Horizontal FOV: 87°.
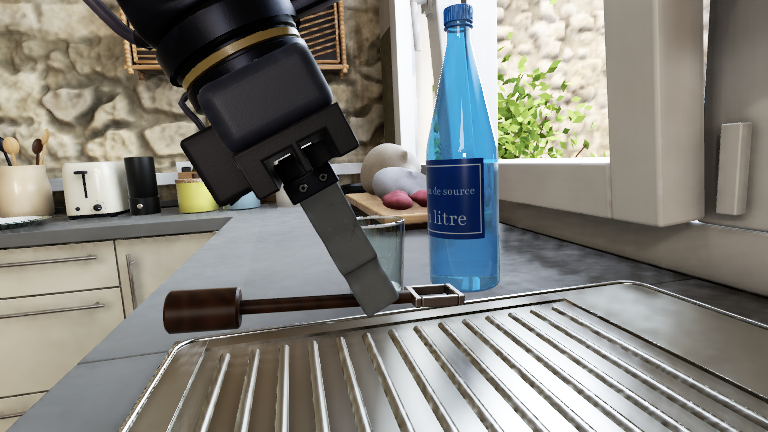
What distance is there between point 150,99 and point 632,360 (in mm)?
1895

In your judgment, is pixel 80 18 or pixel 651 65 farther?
pixel 80 18

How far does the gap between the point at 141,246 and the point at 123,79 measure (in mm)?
858

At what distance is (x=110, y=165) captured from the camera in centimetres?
139.5

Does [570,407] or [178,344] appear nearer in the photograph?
[570,407]

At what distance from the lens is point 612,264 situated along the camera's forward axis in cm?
53.6

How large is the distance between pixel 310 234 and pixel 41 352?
0.990m

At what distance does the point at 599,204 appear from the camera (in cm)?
50.9

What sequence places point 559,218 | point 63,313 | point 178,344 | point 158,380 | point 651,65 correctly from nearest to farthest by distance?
point 158,380
point 178,344
point 651,65
point 559,218
point 63,313

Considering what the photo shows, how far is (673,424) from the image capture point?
0.222m

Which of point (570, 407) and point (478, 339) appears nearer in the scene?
point (570, 407)

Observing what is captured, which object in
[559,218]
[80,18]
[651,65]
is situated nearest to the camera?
[651,65]

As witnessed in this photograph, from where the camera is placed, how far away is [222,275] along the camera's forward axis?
58.0cm

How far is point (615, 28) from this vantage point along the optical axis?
0.443m

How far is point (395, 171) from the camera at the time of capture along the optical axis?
3.428ft

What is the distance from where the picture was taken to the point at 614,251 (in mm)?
575

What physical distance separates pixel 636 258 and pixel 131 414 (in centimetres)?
57.2

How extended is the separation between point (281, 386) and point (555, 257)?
0.445 metres

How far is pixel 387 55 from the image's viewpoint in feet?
5.720

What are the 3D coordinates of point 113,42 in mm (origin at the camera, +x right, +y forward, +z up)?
(-1093, 1645, 701)

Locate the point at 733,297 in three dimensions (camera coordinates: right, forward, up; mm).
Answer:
(345, 402, -81)

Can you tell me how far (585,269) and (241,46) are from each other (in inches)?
19.34

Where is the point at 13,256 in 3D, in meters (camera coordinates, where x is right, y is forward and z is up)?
(-1.056, 1.160, -0.115)
